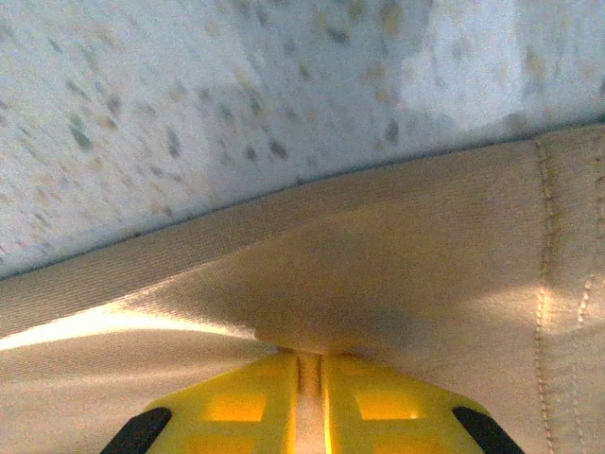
depth to the stitched hem located at (547, 236) ... 7 cm
measured depth of pixel (111, 393) ... 10 cm
closest between pixel (105, 382) and pixel (248, 130) ... pixel (248, 130)
d(pixel (111, 393), the stitched hem located at (547, 236)) ... 11 cm
